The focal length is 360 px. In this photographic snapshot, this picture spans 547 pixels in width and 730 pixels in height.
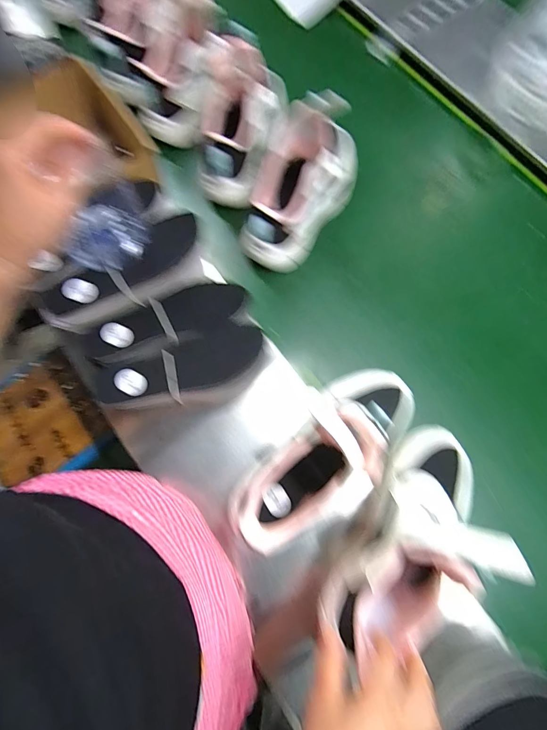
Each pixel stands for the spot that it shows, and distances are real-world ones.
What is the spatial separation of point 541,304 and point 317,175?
1.339ft

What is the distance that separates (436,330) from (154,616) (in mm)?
556

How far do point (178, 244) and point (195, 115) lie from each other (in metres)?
0.296

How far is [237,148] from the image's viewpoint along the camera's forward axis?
0.511 m

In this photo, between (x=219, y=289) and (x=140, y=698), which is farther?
(x=219, y=289)

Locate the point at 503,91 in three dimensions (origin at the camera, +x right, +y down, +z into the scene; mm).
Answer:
(410, -486, 632)

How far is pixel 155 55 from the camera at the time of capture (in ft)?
1.881

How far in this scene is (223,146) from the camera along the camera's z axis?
49.8 centimetres

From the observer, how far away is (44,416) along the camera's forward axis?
0.600 metres

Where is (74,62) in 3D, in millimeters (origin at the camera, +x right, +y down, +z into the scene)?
(-295, -449, 528)

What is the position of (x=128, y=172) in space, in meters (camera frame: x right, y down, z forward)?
(-0.198, -0.262, 0.483)

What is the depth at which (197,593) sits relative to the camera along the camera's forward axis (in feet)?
0.940

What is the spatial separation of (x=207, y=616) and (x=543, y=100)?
2.894 feet

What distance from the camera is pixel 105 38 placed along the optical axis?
56.6 centimetres

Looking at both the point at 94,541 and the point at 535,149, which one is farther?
the point at 535,149

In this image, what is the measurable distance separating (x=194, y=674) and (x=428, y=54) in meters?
1.008

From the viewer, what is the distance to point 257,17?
717 mm

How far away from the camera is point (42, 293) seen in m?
0.429

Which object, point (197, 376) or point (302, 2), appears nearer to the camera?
point (197, 376)

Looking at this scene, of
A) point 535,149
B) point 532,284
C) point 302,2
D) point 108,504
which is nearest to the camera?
point 108,504

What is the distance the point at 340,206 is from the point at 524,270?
1.039 ft

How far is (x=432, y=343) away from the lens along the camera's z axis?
60.8 cm

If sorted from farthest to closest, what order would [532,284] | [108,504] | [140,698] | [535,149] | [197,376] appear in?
[535,149] → [532,284] → [197,376] → [108,504] → [140,698]
